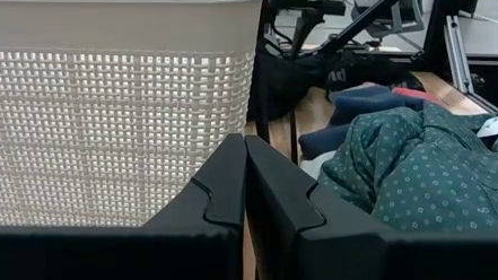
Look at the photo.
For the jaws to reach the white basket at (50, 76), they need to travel 0.092 meters to the left, 0.000 meters up and 0.083 meters forward.
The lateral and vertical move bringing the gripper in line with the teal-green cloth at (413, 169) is 0.158 meters to the right and 0.106 meters down.
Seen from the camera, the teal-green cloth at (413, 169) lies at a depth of 0.300 meters.
